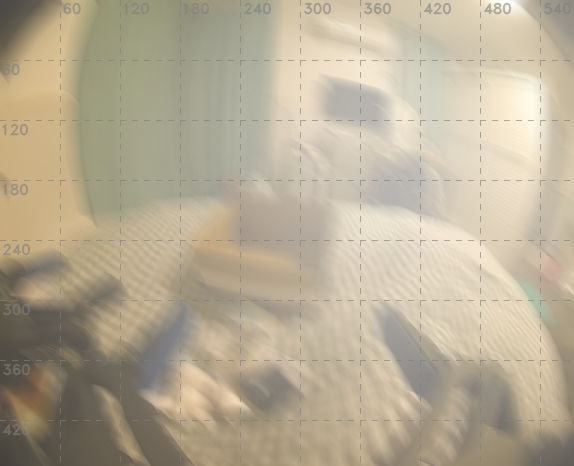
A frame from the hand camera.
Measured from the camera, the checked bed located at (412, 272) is 0.37 m away.
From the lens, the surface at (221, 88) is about 1.82 m away.
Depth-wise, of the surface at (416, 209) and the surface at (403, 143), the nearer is the surface at (416, 209).
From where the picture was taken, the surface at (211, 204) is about 0.64 m away.
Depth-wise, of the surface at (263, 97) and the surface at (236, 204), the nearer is the surface at (236, 204).
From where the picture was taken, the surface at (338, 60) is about 1.74 m away.
